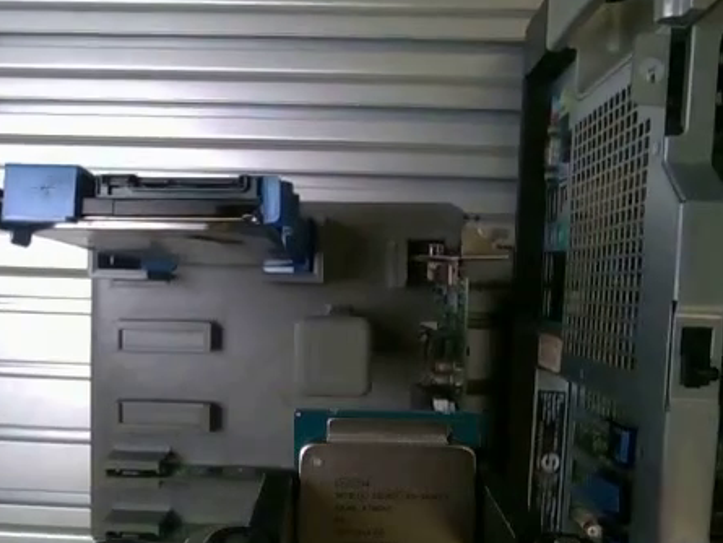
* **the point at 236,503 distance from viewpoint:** 36.5 centimeters
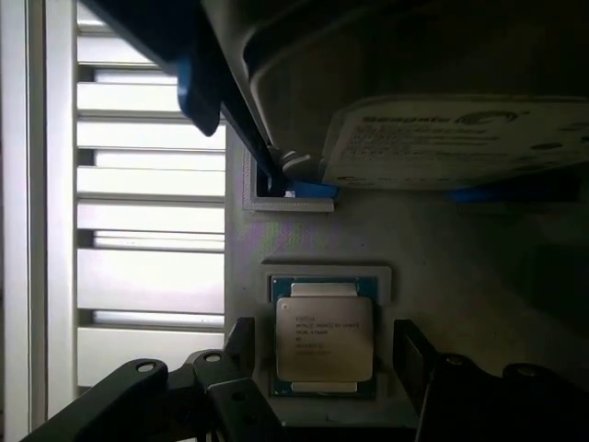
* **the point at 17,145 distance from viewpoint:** 17.6 centimeters
